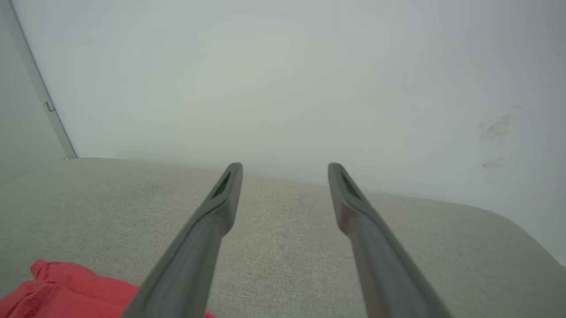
**Question:** How much distance separates the camera from pixel (x=377, y=121)?
**Answer:** 54.2 cm

**Question:** Tell me the distance from the viewpoint to pixel (x=359, y=96).
**Answer:** 52.7 cm

**Question:** Between pixel (x=64, y=37) and pixel (x=465, y=271), what's closest to the camera?
**Answer:** Pixel (x=465, y=271)

**Question:** how much behind pixel (x=492, y=293) is pixel (x=351, y=62)
**Answer:** 25.5 cm

